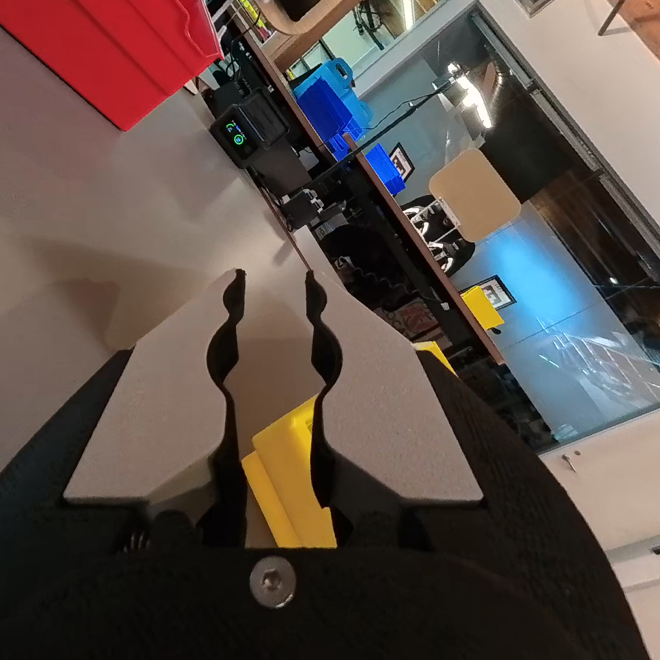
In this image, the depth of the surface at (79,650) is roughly 0.043 metres.
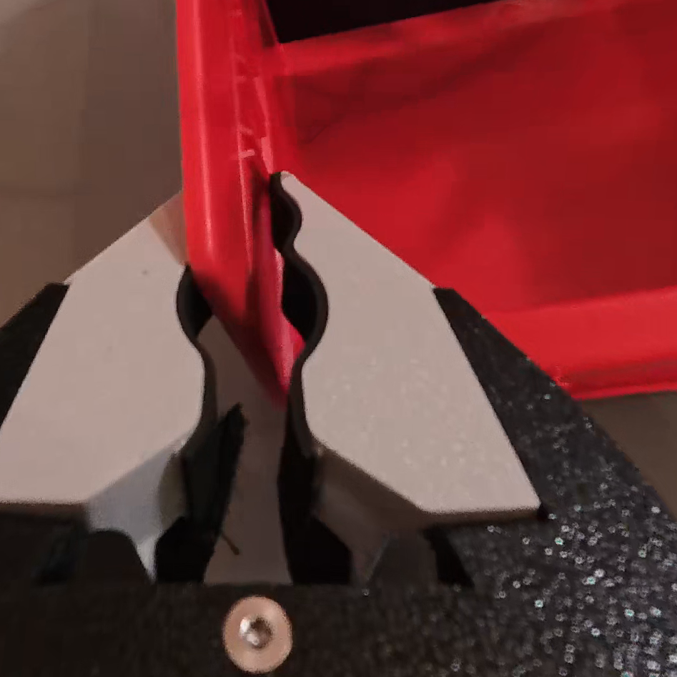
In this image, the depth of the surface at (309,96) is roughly 0.212 metres.
